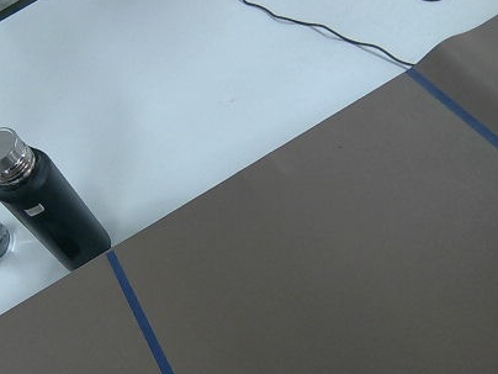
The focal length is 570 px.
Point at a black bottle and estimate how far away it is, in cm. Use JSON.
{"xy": [28, 184], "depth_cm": 59.7}
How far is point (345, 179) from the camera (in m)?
0.61
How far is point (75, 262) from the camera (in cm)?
70.7
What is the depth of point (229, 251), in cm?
59.6
